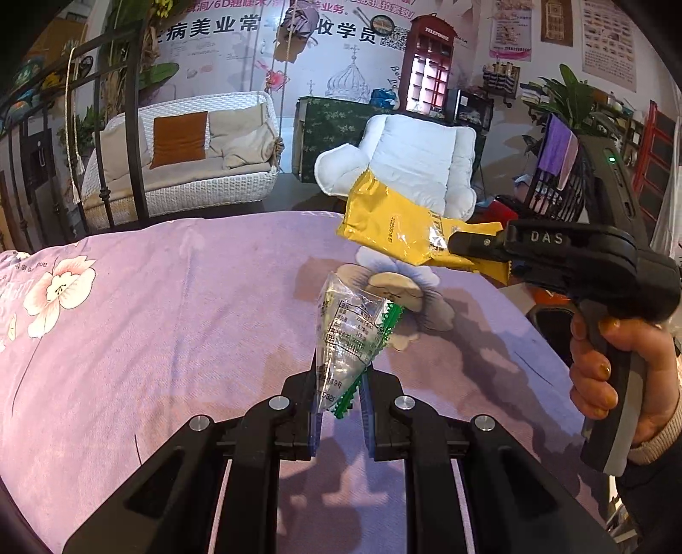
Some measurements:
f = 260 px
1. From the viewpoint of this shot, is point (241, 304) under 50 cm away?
Yes
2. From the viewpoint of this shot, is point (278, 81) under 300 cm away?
Yes
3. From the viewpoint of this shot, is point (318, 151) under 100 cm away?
No
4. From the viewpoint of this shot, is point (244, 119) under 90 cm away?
No
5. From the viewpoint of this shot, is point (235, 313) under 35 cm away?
Yes
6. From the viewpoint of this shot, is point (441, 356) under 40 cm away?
Yes
